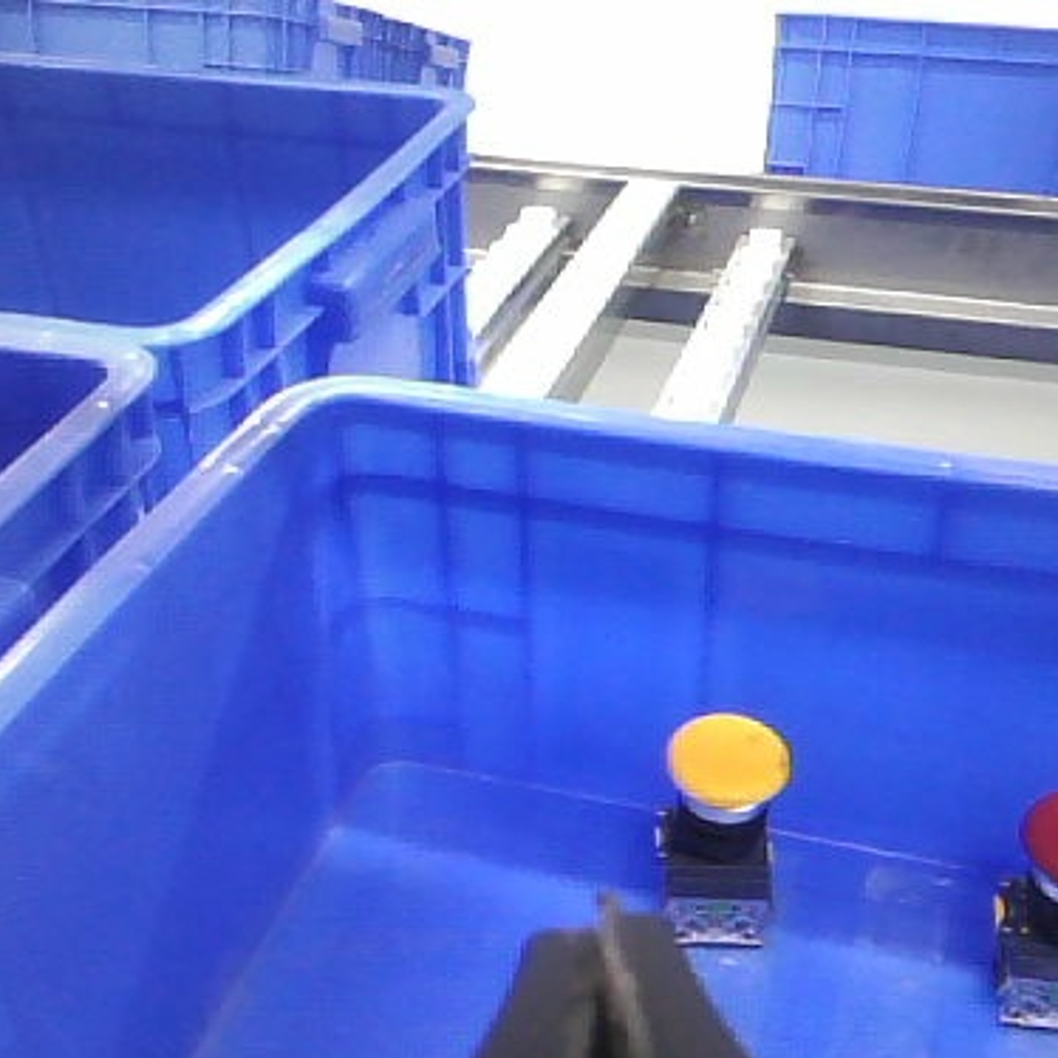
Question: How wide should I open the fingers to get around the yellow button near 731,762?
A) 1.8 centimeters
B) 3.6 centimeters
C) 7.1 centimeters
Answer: B

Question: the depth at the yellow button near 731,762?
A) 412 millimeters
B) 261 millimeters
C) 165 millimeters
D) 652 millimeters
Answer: A

